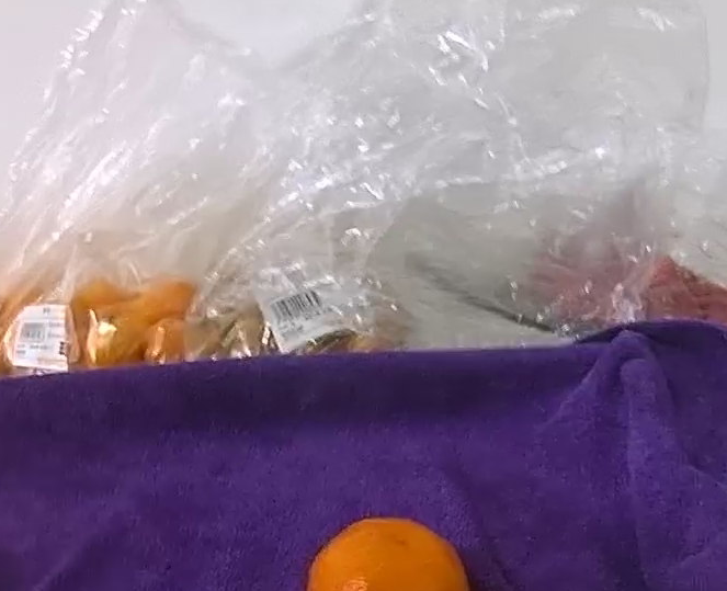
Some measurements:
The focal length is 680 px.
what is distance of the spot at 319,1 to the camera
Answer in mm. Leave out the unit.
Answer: 393
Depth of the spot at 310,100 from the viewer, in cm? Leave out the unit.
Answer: 35.8
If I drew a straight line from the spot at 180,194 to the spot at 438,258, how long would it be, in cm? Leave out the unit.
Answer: 15.5
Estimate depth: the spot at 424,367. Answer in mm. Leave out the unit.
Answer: 268
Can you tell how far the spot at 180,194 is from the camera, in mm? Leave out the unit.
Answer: 371
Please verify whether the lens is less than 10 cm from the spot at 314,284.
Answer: No.
